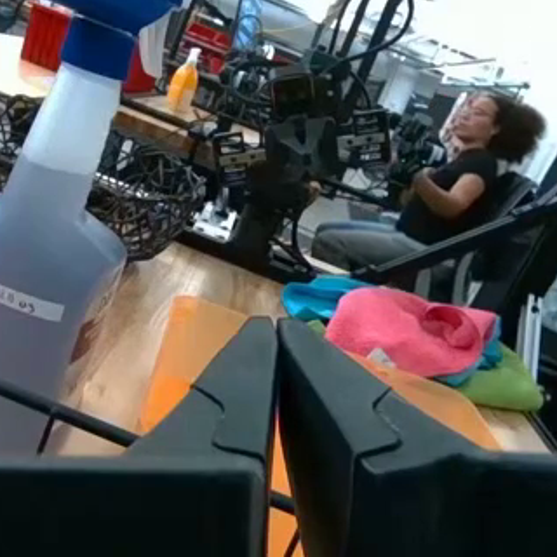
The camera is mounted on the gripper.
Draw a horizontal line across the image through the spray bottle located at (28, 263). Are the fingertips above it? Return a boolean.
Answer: False
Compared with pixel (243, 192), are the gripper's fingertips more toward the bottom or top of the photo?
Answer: Bottom
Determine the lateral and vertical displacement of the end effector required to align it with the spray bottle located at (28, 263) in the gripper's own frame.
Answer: Left 10.8 cm, down 4.5 cm
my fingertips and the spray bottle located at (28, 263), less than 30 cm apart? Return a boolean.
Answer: True
